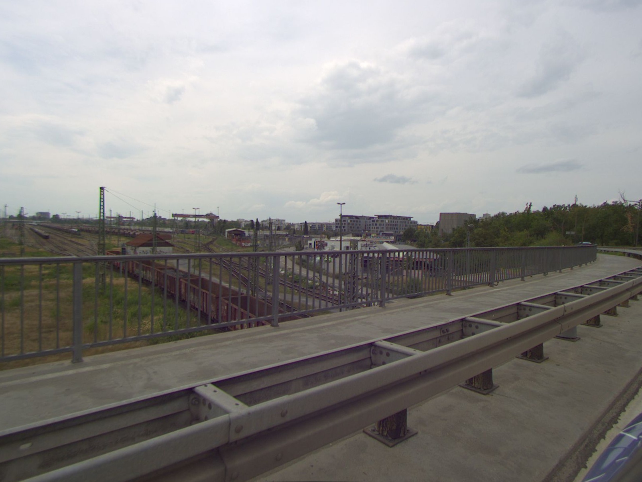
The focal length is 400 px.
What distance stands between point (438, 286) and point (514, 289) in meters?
2.67

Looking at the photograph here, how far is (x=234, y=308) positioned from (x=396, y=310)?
22.3 meters

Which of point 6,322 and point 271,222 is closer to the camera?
point 6,322

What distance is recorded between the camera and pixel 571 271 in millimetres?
15211

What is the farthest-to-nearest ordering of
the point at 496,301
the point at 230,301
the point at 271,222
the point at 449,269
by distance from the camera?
the point at 271,222 → the point at 230,301 → the point at 449,269 → the point at 496,301

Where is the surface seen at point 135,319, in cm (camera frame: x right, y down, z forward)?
(-1720, 696, 3681)

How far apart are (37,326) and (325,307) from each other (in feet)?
99.3

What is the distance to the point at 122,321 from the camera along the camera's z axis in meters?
39.9

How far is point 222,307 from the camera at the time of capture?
37096 mm

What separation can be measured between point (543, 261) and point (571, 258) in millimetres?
4506

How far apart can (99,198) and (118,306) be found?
55.7 ft

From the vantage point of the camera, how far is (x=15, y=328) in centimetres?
3594

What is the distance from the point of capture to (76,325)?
37908 mm

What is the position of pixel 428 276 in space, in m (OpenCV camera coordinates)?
(2.14, 0.69, 7.99)

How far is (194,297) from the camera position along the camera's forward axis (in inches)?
1749

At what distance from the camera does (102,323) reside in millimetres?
37958

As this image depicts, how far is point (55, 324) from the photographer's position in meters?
38.0

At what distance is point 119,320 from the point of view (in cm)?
4002

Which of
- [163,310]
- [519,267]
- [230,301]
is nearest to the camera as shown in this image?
[519,267]

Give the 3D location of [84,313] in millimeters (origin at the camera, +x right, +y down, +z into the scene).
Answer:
(-25663, 7574, 42827)

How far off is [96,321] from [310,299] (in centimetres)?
2755

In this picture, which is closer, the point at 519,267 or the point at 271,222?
the point at 519,267

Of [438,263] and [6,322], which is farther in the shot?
[6,322]
